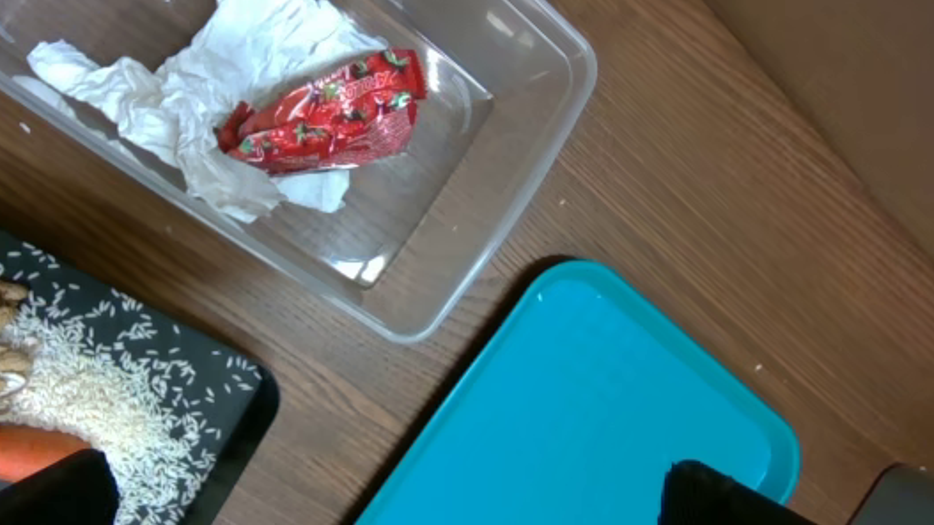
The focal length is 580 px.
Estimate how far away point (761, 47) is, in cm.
42.6
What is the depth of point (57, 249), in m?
0.34
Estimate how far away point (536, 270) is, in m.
0.41
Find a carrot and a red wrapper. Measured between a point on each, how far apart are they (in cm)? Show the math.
Carrot: at (4, 453), depth ≈ 32.0 cm
Red wrapper: at (339, 125), depth ≈ 30.8 cm
Gap in the image plane ≈ 26.2 cm
Depth gap = 32.0 − 30.8 = 1.2 cm
Straight-line distance = √(gap in the image plane² + depth gap²) = √(26.2² + 1.2²) = 26.2 cm
